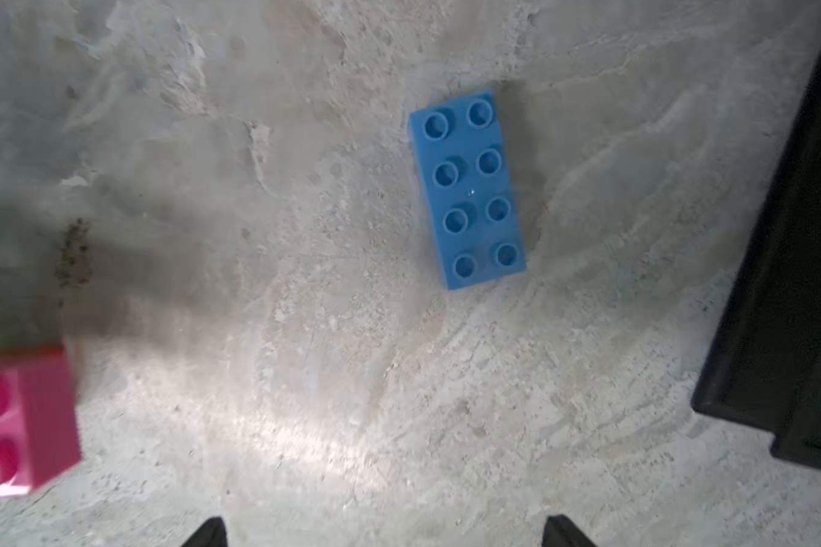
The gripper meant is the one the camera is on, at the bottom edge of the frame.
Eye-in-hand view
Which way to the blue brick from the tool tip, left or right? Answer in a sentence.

The blue brick lies to the gripper's right.

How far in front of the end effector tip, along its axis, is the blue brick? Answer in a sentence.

The forward distance from the fingertips along the tool axis to the blue brick is 8.9cm.

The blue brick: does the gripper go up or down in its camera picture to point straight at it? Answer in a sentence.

For the fingers to point right at the blue brick, the wrist-cam view says move up.

